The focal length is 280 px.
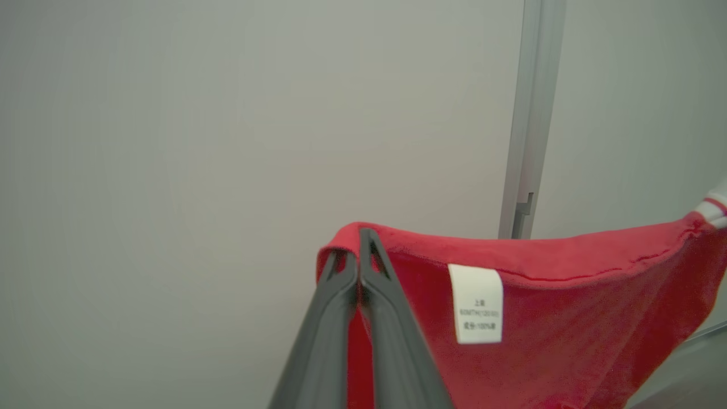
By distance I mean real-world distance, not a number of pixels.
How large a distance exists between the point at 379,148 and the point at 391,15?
13.8 cm

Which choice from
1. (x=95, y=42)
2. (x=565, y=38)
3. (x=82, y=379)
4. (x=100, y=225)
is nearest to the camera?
(x=95, y=42)

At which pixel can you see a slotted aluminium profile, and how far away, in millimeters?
(531, 113), 393 millimeters

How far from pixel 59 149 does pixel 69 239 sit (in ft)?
0.281

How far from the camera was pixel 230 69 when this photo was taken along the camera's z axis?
10.14 inches

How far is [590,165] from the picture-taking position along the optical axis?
1.535ft

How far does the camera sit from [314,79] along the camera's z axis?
0.282 m

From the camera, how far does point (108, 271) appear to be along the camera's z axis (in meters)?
0.272

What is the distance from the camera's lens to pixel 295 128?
0.953ft

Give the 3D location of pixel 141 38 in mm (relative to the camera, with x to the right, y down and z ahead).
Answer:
(-192, -155, 229)

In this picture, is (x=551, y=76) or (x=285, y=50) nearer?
(x=285, y=50)

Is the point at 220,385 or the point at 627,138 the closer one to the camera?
the point at 220,385

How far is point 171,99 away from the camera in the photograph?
0.250m

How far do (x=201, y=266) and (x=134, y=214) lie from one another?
8.1 centimetres

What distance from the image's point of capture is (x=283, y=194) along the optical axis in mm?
306

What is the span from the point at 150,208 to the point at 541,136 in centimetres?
51.8

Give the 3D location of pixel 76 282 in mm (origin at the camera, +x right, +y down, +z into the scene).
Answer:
(-287, 64, 265)

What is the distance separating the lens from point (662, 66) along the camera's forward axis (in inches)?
17.51
